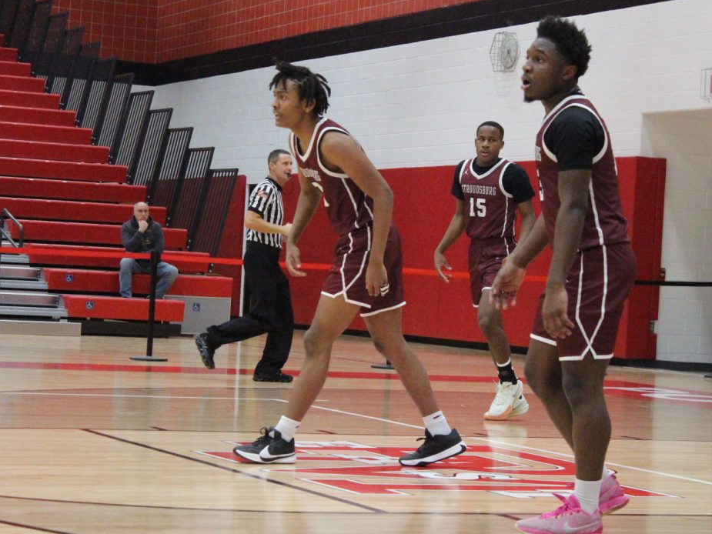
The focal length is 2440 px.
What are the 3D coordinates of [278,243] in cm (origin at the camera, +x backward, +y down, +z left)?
(-1873, -18, 60)

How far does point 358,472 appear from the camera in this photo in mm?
10585

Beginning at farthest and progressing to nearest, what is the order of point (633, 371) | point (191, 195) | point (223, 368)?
point (191, 195), point (633, 371), point (223, 368)

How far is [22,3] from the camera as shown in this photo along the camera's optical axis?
39.0 m

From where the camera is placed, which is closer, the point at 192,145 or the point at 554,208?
the point at 554,208

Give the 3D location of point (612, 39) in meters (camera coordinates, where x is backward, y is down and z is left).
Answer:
(-27.18, -2.54, -2.86)

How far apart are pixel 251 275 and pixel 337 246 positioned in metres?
7.69

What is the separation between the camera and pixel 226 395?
17.0 meters

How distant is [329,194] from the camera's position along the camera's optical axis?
11.1 metres

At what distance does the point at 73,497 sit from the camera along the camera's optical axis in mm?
8803

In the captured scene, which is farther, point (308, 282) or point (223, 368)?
point (308, 282)

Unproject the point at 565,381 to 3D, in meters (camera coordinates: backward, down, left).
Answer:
(-8.22, 0.39, -0.71)

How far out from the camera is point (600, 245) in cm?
825

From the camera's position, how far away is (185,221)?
35473mm

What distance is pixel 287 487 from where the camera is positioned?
9.69 meters

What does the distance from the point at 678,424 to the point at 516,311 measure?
13.6 meters

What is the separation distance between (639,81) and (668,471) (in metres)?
15.2

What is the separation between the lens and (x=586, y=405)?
26.6 ft

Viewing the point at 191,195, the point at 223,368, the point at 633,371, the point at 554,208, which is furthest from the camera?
the point at 191,195

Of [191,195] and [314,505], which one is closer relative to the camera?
[314,505]

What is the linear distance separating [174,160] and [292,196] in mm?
2381

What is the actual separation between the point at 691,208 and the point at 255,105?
1254cm

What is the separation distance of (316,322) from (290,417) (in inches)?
17.3
